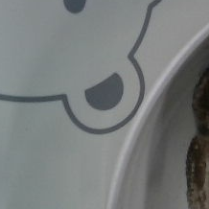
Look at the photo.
Camera distance of the spot at pixel (23,176)? A rough figure will do. -> about 175 mm
Depth estimate for the spot at pixel (47,94), please. A rough figure will do. -> about 174 mm
the camera and the spot at pixel (198,82) less than 440 mm apart? -> yes
What is the distance between the spot at pixel (175,186) and the spot at pixel (61,133), measured point to point? A rough figure will do. -> about 58 mm
quick q: the spot at pixel (175,186) under 500 mm from the cam? -> yes
What is the distance between the spot at pixel (80,97) and the spot at pixel (23,176), measured point to point? A rough figure will do. -> about 39 mm
What is the true 3D distance from the spot at pixel (198,82) to the spot at pixel (75,31)? A rough figure will do. -> about 59 mm
